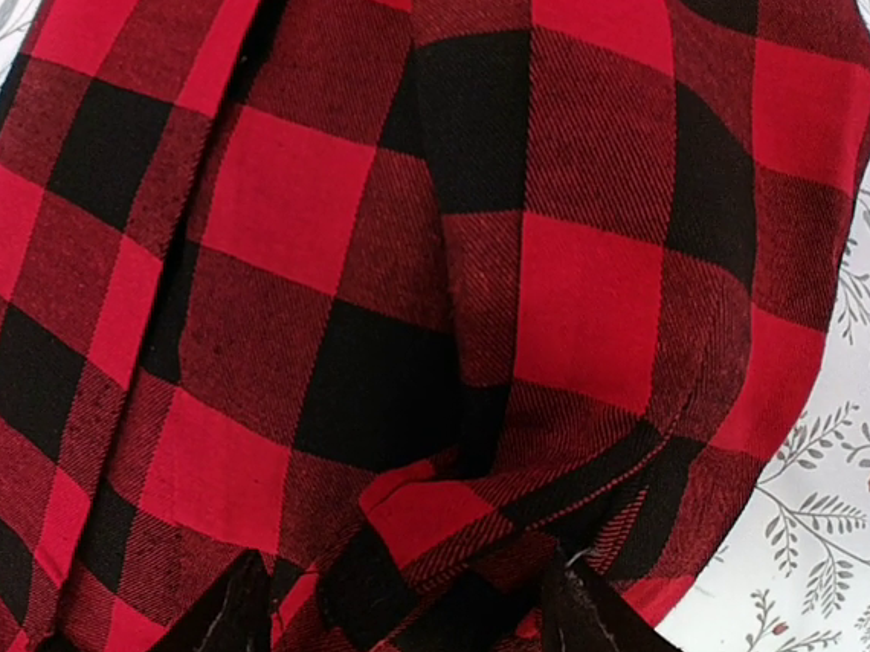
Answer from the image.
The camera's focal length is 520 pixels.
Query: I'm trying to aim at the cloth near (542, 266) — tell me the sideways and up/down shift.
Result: 1.1 inches to the right, 2.0 inches up.
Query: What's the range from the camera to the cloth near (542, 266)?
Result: Approx. 4.1 inches.
